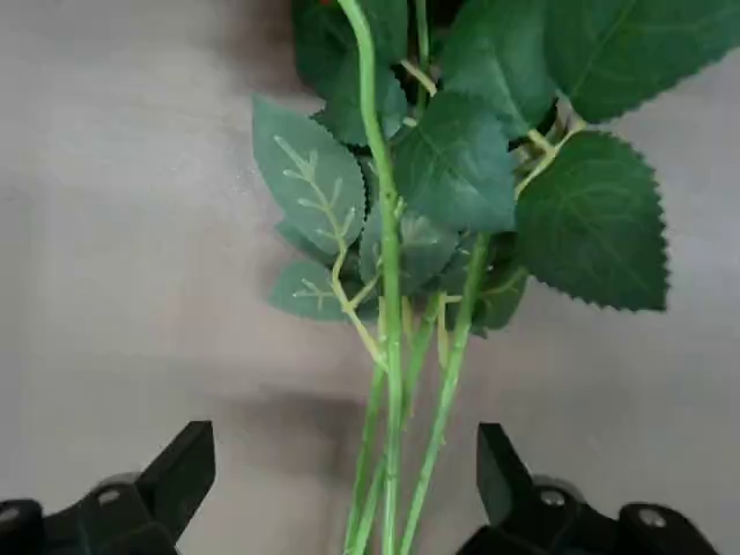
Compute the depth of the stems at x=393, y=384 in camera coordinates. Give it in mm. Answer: The depth is 155 mm.
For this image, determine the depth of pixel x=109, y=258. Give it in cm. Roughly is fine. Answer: It's roughly 19 cm from the lens.
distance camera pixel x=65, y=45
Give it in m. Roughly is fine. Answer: 0.18 m or so.
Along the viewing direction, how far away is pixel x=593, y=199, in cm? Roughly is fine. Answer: It's about 9 cm away.
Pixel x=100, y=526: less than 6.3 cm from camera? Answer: no
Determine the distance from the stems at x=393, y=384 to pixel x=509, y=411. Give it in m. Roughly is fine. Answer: About 0.07 m.
